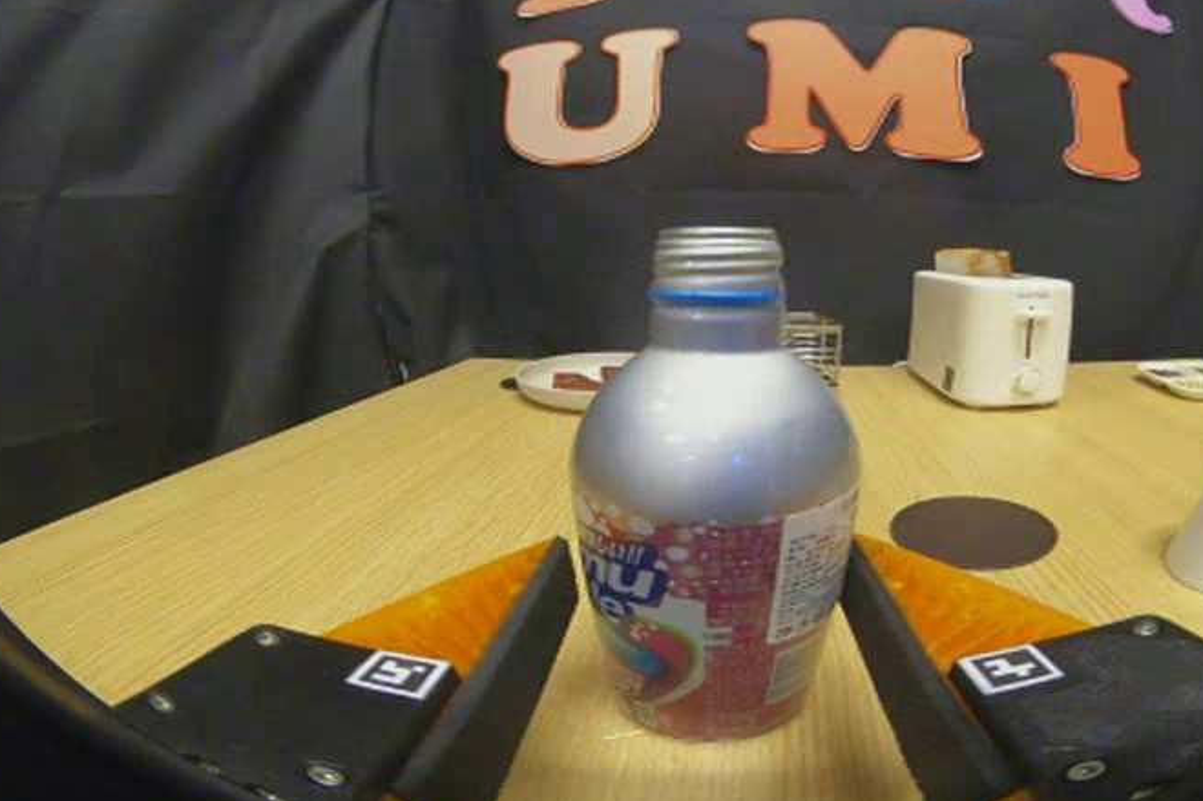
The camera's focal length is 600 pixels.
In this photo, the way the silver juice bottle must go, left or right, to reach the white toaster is right.
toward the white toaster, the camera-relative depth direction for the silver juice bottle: farther
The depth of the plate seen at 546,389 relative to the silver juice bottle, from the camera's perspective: farther.
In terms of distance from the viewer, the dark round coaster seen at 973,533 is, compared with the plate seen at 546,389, closer.
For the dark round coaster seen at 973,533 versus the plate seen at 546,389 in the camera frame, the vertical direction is down.
